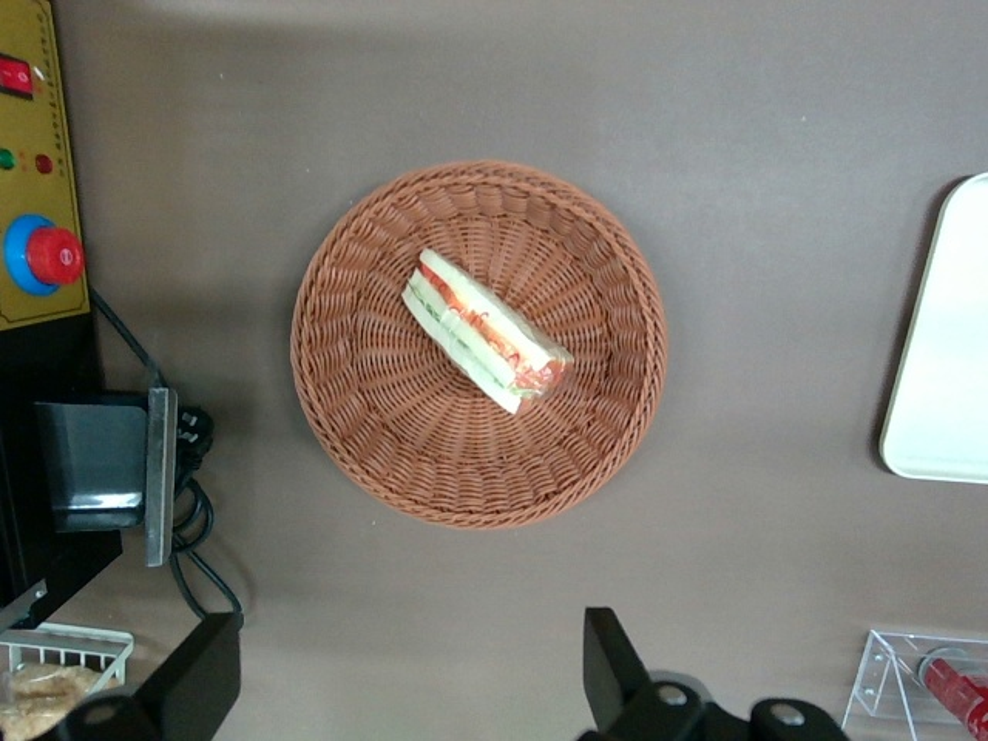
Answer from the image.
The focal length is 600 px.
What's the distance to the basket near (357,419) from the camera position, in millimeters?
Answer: That's 513 mm.
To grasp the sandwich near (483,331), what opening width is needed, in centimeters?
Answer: Best guess: 5.4 cm.
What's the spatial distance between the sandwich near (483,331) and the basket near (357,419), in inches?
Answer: About 6.3 in apart.
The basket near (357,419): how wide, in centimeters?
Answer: I'd estimate 29.3 cm.
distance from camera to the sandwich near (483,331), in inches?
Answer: Roughly 16.5 in from the viewpoint.
